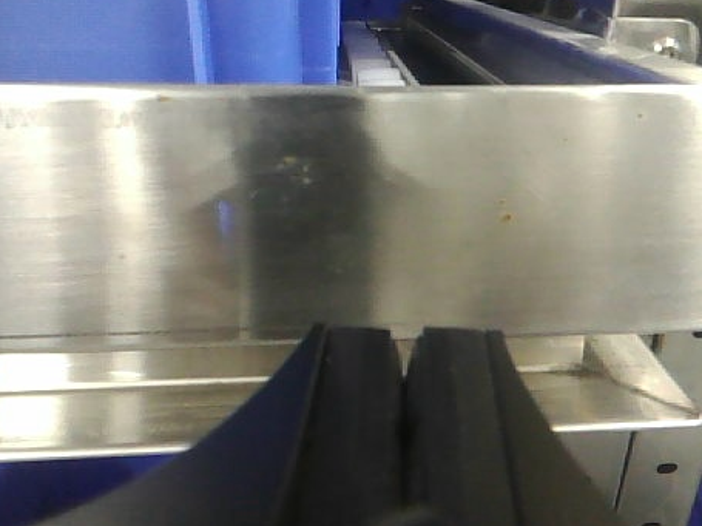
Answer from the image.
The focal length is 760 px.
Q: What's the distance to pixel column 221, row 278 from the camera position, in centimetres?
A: It's about 19.4 cm away.
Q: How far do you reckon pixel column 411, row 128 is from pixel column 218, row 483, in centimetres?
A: My estimate is 12.4 cm.
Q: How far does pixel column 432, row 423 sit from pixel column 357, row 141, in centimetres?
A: About 10.6 cm apart.
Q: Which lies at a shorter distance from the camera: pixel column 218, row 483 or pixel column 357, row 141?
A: That's pixel column 218, row 483.
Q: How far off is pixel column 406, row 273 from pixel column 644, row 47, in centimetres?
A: approx 16.2 cm
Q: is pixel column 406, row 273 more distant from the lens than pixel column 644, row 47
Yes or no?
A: no
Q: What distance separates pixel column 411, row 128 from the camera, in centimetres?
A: I'd estimate 18.3 cm.
